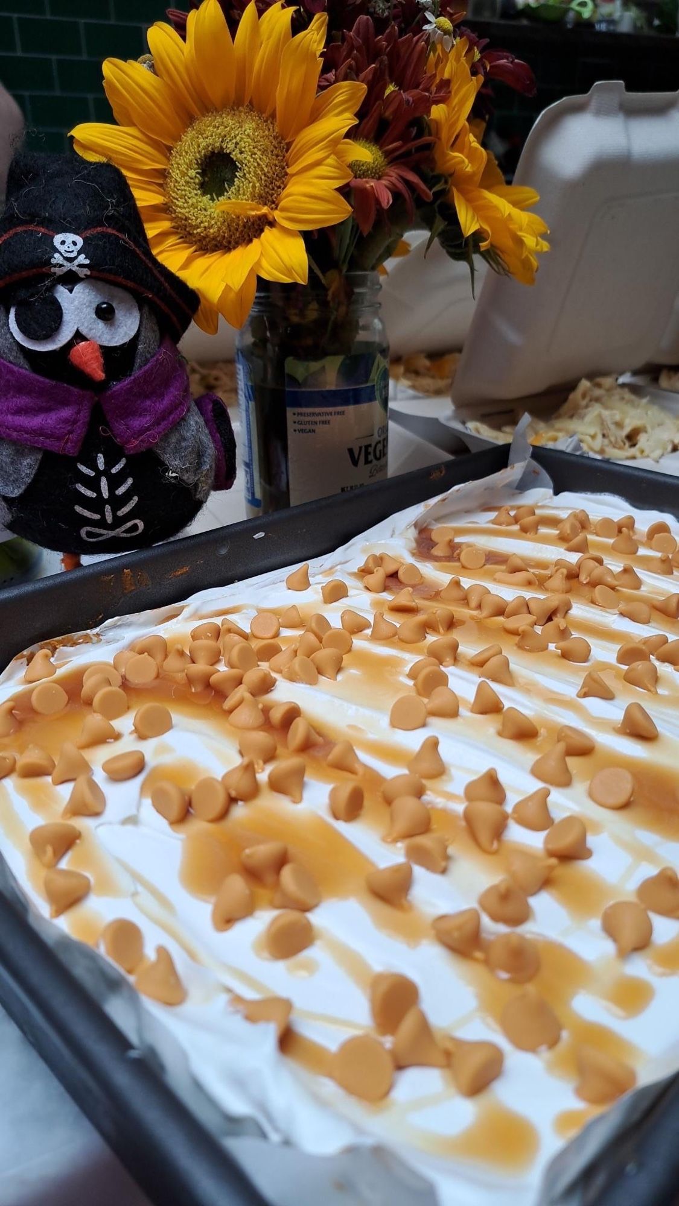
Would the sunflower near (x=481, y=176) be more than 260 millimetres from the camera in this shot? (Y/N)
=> Y
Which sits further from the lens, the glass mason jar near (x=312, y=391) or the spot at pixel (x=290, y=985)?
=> Looks like the glass mason jar near (x=312, y=391).
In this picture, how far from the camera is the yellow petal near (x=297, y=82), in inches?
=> Close to 22.0 inches.
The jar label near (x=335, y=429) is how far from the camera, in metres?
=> 0.680 metres.
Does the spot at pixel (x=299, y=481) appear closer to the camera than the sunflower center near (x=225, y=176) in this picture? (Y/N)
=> N
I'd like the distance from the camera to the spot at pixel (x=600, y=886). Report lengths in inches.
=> The depth is 17.5 inches.
